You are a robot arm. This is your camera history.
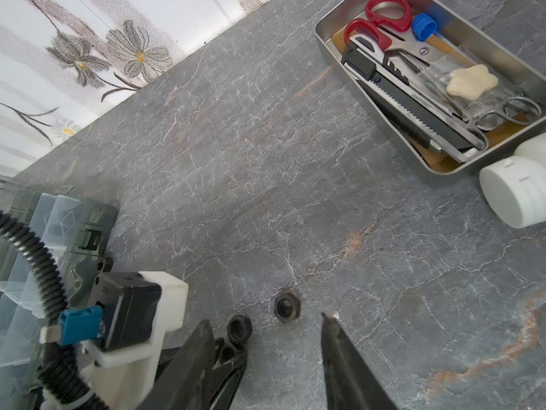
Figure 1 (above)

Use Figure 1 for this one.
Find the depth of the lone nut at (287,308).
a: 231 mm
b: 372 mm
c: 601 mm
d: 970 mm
a
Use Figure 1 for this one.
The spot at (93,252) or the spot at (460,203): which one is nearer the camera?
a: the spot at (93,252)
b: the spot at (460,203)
b
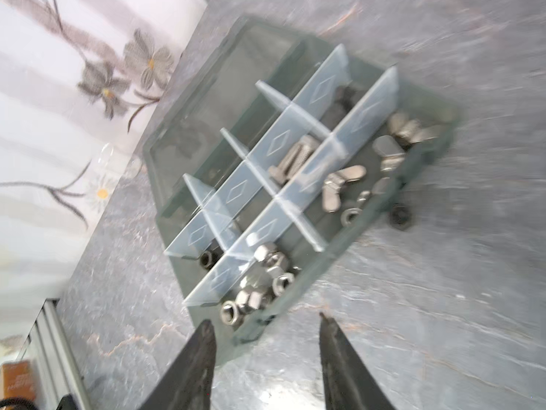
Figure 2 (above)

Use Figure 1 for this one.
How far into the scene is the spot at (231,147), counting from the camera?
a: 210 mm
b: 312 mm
b
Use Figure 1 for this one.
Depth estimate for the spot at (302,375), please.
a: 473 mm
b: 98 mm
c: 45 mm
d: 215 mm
d
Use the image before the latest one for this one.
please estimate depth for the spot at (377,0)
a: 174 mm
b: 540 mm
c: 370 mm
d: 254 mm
d
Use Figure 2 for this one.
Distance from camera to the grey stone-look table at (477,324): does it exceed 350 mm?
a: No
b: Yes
a
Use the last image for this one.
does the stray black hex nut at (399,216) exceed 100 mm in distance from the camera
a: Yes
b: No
a
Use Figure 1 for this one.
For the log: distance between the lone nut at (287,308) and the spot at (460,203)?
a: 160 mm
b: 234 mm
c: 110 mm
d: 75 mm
a
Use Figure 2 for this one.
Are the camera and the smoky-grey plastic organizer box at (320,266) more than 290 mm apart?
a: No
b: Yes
a
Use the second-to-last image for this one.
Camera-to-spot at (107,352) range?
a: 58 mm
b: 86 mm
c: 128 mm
c
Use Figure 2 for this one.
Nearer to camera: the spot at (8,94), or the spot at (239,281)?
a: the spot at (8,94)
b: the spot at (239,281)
b
